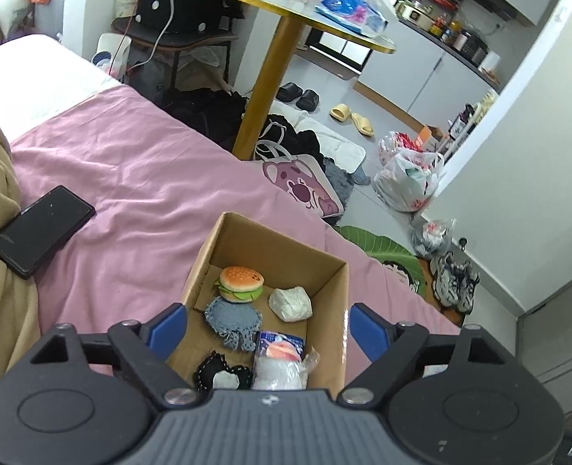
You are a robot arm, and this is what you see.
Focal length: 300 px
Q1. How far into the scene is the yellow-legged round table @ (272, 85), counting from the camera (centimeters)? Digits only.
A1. 85.0

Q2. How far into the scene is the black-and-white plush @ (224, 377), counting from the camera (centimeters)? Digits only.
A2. 26.8

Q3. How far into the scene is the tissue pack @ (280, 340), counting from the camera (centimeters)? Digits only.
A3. 32.4

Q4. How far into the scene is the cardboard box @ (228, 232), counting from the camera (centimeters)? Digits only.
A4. 33.6

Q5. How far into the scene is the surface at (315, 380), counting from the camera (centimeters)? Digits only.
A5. 28.3

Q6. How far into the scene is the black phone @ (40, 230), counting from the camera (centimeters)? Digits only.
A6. 27.9

